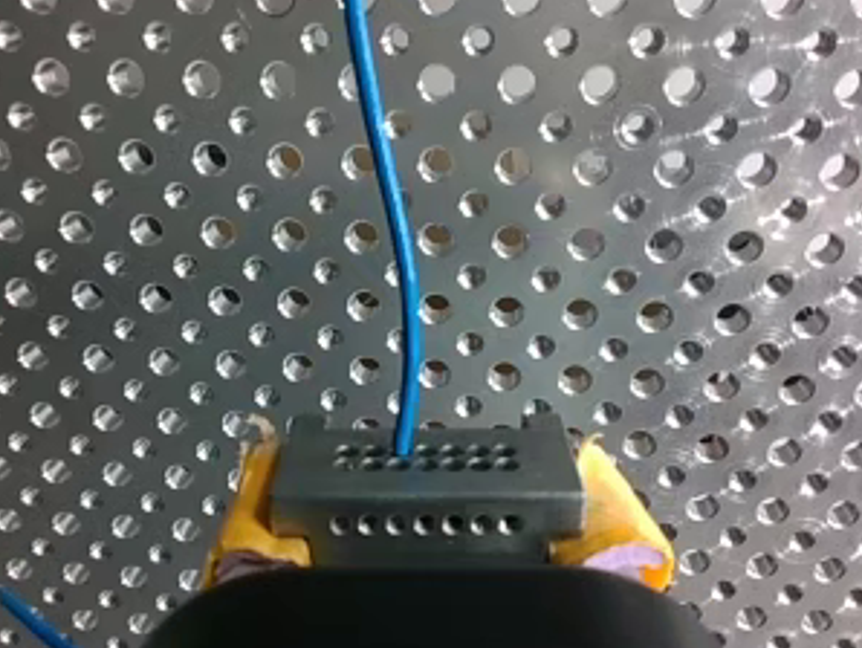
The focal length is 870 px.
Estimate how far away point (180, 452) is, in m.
0.271
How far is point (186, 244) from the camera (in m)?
0.242
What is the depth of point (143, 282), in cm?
24.9
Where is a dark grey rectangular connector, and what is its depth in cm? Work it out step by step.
Location: (470, 504)
Edges: (272, 493), (579, 489)
Size in pixels = sqrt((579 - 272)**2 + (493 - 489)**2) = 307 px
Actual size ~ 4.0 cm
Distance = focal length * actual size / size in pixels = 870 * 4.0 / 307 = 11.3 cm
